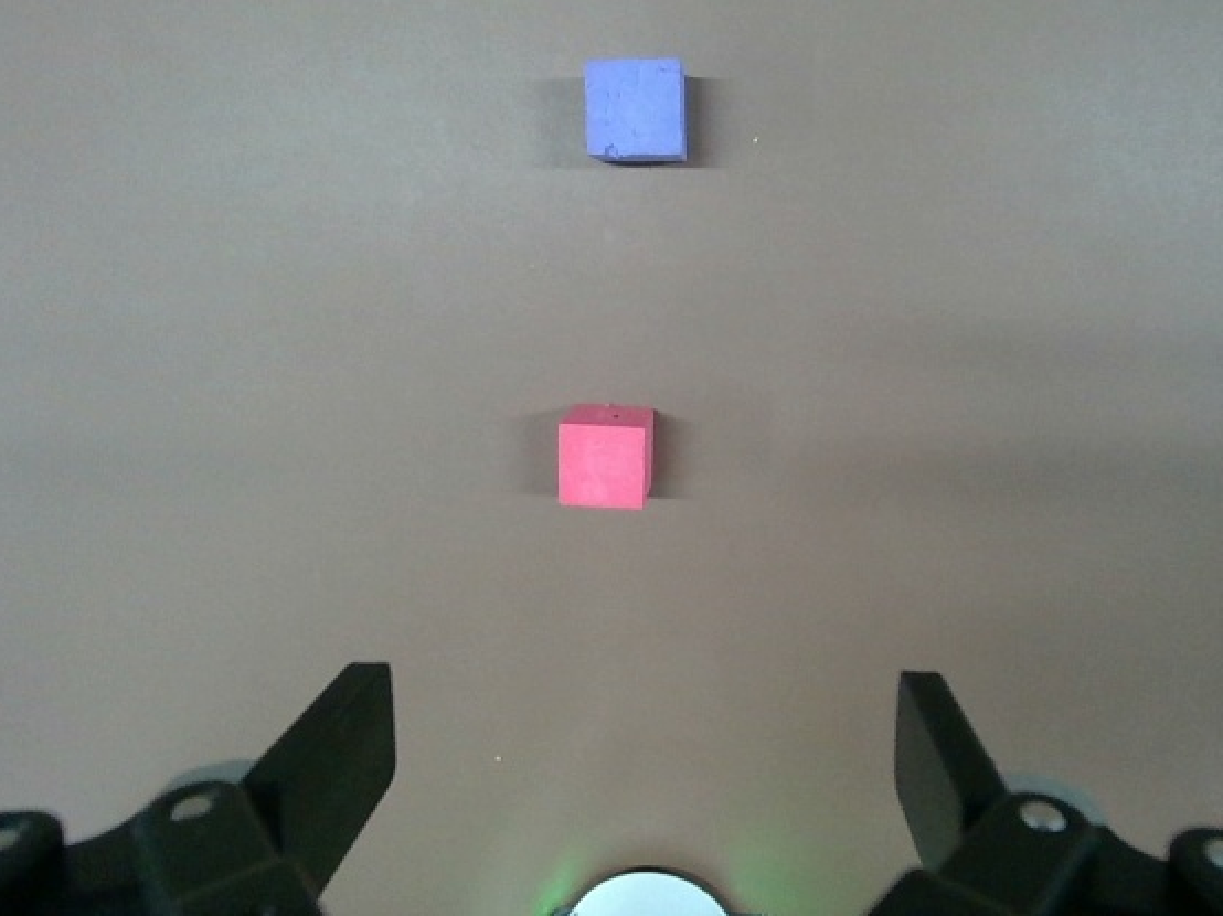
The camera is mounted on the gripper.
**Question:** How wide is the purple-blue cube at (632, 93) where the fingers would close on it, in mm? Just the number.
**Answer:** 62

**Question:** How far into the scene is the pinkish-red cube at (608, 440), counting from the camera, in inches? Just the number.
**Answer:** 22.9

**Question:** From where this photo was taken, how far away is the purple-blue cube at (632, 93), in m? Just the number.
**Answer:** 0.538

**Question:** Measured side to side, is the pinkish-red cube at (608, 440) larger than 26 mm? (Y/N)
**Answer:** Y.

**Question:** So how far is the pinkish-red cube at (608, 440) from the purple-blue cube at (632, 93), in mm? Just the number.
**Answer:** 226

